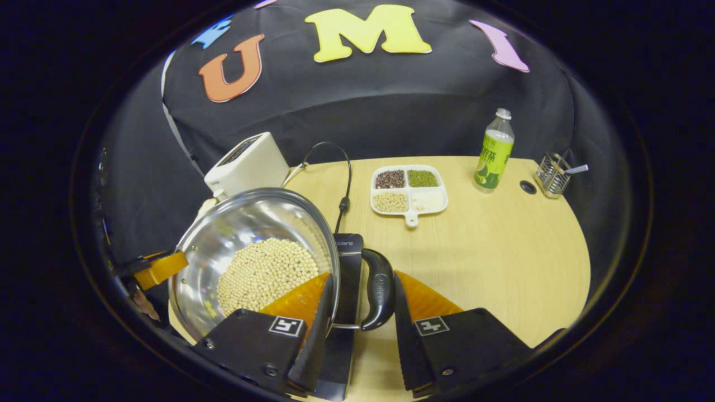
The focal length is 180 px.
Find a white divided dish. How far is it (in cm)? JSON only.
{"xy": [409, 192], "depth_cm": 36.1}
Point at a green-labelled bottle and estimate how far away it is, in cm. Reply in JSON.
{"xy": [494, 151], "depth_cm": 26.1}
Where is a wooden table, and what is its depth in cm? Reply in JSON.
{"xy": [503, 251], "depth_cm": 23.6}
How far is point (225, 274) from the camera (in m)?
0.188
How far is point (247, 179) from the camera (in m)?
0.315
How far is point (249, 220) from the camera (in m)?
0.219
